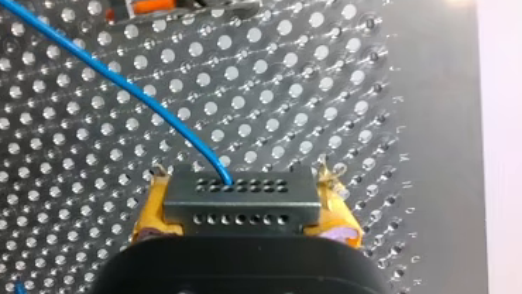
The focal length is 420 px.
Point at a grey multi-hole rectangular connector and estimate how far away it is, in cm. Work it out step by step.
Location: (268, 204)
Edge pixels: (165, 200), (318, 200)
Span in pixels = 318 − 165 = 153 px
Physical span ≈ 4.3 cm
Depth = focal length × physical span ÷ span in pixels = 420 × 4.3 ÷ 153 = 11.8 cm
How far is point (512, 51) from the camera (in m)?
0.259
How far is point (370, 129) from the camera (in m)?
0.284
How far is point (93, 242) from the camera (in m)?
0.352
